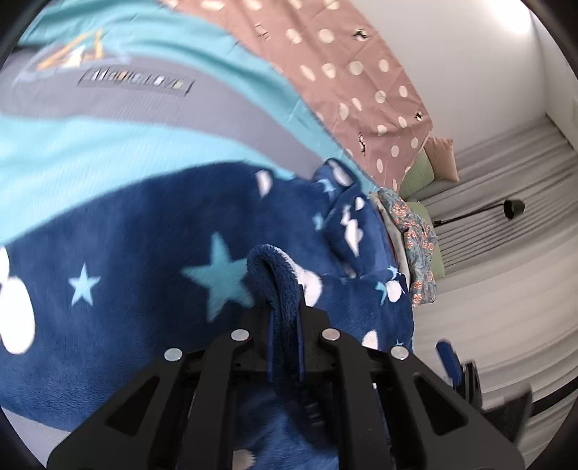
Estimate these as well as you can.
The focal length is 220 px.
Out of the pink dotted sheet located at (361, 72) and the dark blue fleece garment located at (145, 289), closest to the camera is the dark blue fleece garment.
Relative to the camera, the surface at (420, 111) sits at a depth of 969 millimeters.
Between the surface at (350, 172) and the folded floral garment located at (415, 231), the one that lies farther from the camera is the folded floral garment located at (415, 231).
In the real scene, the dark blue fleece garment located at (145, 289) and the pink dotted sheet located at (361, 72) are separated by 1070 millimeters, point to point.
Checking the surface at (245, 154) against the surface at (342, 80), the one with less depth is the surface at (245, 154).
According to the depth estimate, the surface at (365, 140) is 861 millimeters from the camera.
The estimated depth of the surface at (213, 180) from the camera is 157 millimeters.
